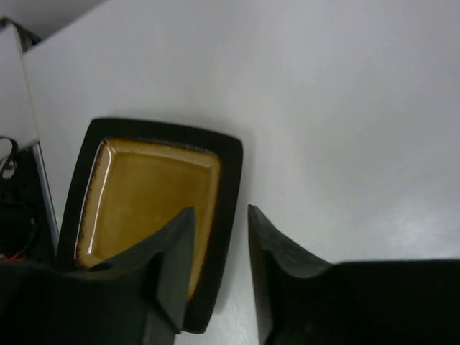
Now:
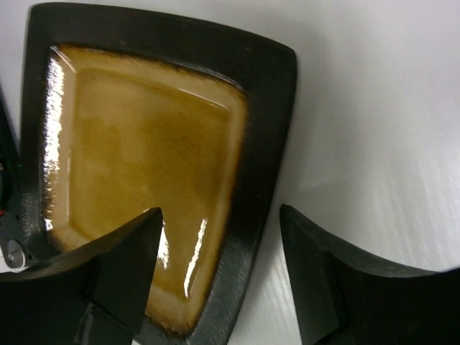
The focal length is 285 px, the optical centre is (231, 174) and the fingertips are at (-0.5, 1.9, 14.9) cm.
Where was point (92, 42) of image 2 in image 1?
[133, 136]
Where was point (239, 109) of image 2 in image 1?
[217, 166]
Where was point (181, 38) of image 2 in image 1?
[187, 134]
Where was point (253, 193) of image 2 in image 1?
[223, 217]
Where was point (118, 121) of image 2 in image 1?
[141, 181]
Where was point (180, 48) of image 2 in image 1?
[186, 139]
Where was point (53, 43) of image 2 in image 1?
[105, 137]
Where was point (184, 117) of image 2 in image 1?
[184, 174]
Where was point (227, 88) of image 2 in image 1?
[210, 156]
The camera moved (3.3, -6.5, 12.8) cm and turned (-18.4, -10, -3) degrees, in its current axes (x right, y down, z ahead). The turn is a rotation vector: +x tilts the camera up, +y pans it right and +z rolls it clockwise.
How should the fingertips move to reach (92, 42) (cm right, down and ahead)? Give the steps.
Same point in image 1: (133, 136)
Lens distortion: small
Corrected for the turn = (133, 136) rotated by (18.4, 10, 3) degrees = (184, 35)
Shift in x = 184 - 92 = 92 px
Pixels from centre = 184 - 231 = -47 px
Depth = (focal length · move right - pixels from centre · move ahead) / shift = (285 · 3.3 - (-47) · 12.8) / 92 = (940.5 - (-601.6)) / 92 = 1542.1 / 92 = 16.8 cm
Right of the camera ≈ -8.3 cm
Down from the camera ≈ -7.9 cm
From the fingertips = (right, down, depth) - fingertips = (-8.3, -7.9, 16.8) - (-0.5, 1.9, 14.9) = (-7.8, -9.8, 1.9) cm
Between the fingers? no
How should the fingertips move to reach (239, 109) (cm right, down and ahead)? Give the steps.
Same point in image 1: (217, 166)
Lens distortion: small
Corrected for the turn = (217, 166) rotated by (18.4, 10, 3) degrees = (271, 70)
Shift in y = 70 - 109 = -39 px
Pixels from centre = 70 - 174 = -104 px
Depth = (focal length · move down - pixels from centre · move ahead) / shift = (285 · (-6.5) - (-104) · 12.8) / (-39) = (-1852.5 - (-1331.2)) / (-39) = -521.3 / (-39) = 13.4 cm
Right of the camera = (x - centre x) · depth / focal length = (239 - 231) · 13.4 / 285 = 0.4 cm
Down from the camera = (y - centre y) · depth / focal length = (109 - 174) · 13.4 / 285 = -3.1 cm
From the fingertips = (right, down, depth) - fingertips = (0.4, -3.1, 13.4) - (-0.5, 1.9, 14.9) = (0.9, -5.0, -1.5) cm
Between the fingers? no
